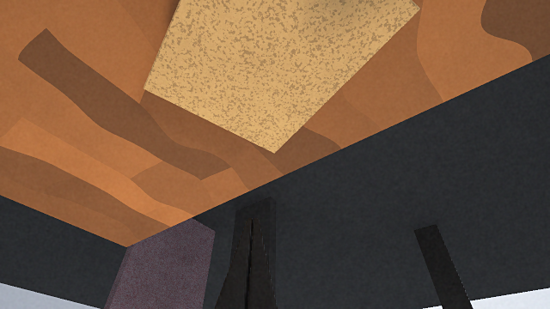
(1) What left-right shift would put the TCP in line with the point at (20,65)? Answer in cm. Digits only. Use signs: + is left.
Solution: +20.8
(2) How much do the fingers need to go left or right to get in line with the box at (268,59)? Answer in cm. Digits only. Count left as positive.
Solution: -0.6
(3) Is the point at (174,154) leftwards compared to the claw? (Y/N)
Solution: Y
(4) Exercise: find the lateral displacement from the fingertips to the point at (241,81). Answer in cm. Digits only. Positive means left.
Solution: +1.2
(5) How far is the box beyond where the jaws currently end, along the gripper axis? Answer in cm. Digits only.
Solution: 9.1
